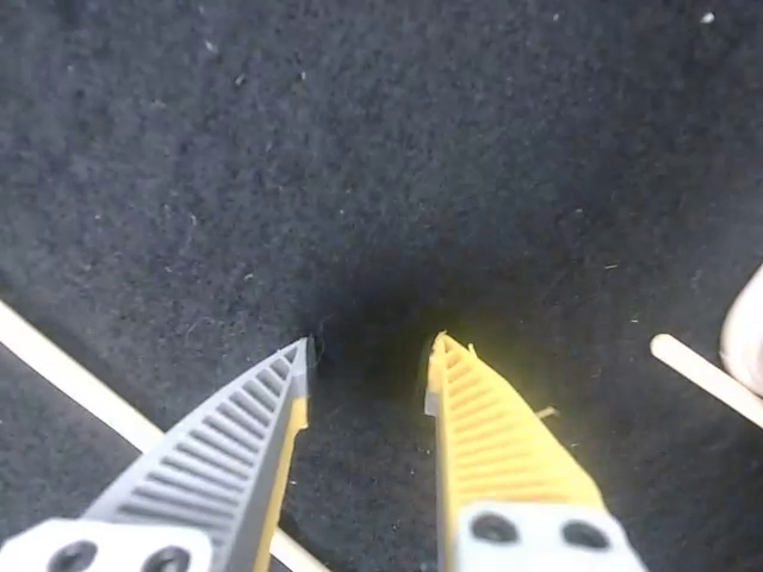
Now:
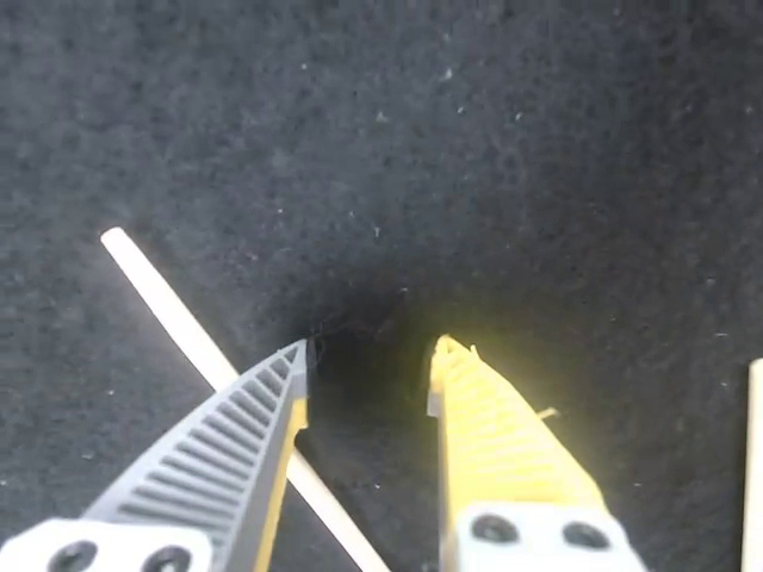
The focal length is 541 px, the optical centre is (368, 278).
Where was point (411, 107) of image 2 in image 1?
[194, 88]
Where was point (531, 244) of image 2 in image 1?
[367, 207]
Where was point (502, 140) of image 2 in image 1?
[298, 103]
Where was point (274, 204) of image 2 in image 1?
[92, 211]
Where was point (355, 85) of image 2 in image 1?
[130, 76]
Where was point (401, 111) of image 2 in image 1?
[184, 94]
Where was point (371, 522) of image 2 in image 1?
[300, 520]
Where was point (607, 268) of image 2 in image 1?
[457, 218]
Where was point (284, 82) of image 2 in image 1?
[60, 89]
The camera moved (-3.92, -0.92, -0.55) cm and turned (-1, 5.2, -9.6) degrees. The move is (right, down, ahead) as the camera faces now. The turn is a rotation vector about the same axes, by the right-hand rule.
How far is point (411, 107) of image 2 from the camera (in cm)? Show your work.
Match in image 1: (194, 88)
Lens distortion: small
With the camera's turn undone = (194, 88) rotated by (1, -5.2, 9.6) degrees = (174, 39)
Disparity in x = 174 - 411 = -237 px
Pixels from centre = 174 - 368 = -194 px
Depth = (focal length · move right - pixels from centre · move ahead) / disparity = (541 · (-3.92) - (-194) · (-0.55)) / (-237) = (-2120.72 - 106.7) / (-237) = -2227.42 / (-237) = 9.4 cm
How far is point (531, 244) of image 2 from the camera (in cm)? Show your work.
Match in image 1: (367, 207)
Lens distortion: small
With the camera's turn undone = (367, 207) rotated by (1, -5.2, 9.6) degrees = (331, 194)
Disparity in x = 331 - 531 = -200 px
Pixels from centre = 331 - 368 = -37 px
Depth = (focal length · move right - pixels from centre · move ahead) / disparity = (541 · (-3.92) - (-37) · (-0.55)) / (-200) = (-2120.72 - 20.35) / (-200) = -2141.07 / (-200) = 10.7 cm
